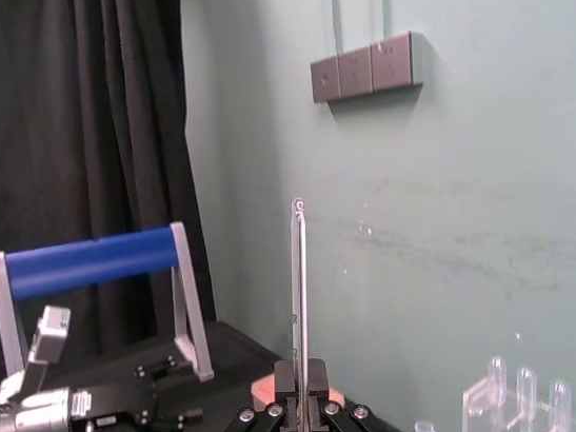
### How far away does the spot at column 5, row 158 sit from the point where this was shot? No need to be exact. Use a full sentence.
From where the picture was taken, the spot at column 5, row 158 is about 45 in away.

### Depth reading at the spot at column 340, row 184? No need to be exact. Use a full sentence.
The spot at column 340, row 184 is at a depth of 38 in.

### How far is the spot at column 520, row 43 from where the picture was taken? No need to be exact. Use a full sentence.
The camera is separated from the spot at column 520, row 43 by 24 in.

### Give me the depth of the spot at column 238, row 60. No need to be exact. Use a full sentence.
From where the picture was taken, the spot at column 238, row 60 is about 48 in away.

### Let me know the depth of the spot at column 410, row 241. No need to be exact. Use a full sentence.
The spot at column 410, row 241 sits 33 in from the camera.

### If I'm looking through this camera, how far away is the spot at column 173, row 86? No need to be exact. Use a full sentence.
In this image, the depth of the spot at column 173, row 86 is roughly 41 in.

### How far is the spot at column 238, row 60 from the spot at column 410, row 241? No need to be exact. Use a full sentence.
The 3D distance between the spot at column 238, row 60 and the spot at column 410, row 241 comes to 29 in.

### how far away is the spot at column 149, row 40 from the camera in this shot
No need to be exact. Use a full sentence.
The spot at column 149, row 40 lies at roughly 40 in from the camera.

